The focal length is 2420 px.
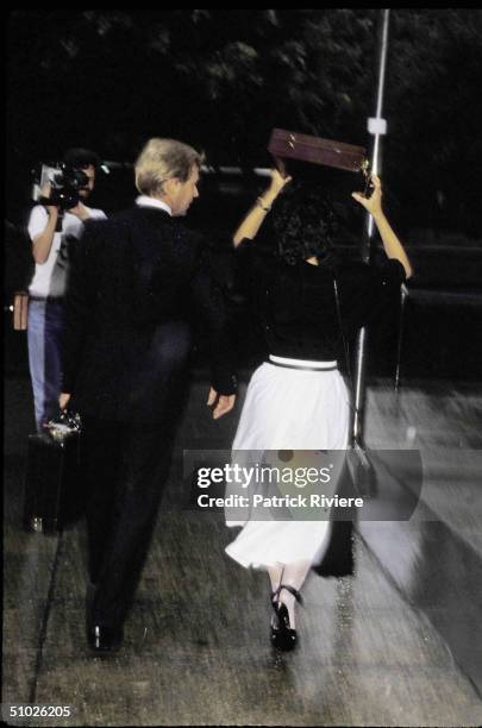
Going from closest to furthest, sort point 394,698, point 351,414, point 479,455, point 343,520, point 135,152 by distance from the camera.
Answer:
point 394,698
point 343,520
point 351,414
point 479,455
point 135,152

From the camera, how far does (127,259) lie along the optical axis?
8516 millimetres

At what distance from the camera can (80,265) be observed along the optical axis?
340 inches

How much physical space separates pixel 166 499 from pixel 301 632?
4.16 m

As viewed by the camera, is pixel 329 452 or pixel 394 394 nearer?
pixel 329 452

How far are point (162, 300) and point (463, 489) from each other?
668cm

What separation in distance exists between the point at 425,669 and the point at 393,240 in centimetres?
176

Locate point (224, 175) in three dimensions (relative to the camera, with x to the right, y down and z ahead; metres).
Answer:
(-0.27, -3.07, 39.41)

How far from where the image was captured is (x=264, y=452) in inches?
372

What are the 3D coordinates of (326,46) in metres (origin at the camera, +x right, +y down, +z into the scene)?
(1.02, -3.77, 28.75)

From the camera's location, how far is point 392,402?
877 inches

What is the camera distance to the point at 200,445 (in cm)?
1706

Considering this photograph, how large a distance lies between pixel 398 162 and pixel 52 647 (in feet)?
112

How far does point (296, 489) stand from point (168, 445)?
0.80 meters

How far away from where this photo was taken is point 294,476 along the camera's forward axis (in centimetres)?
945

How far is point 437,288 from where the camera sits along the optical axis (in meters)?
61.5

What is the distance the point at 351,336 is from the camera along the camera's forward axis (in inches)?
364

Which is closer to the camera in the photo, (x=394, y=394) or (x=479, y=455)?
(x=479, y=455)

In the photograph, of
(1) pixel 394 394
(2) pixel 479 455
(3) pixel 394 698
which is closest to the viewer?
(3) pixel 394 698

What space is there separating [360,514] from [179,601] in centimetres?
358

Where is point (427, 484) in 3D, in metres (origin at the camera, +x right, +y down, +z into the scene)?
(1.17, 0.75, 15.12)

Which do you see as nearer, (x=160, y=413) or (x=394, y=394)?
(x=160, y=413)

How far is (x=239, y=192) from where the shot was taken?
155 ft
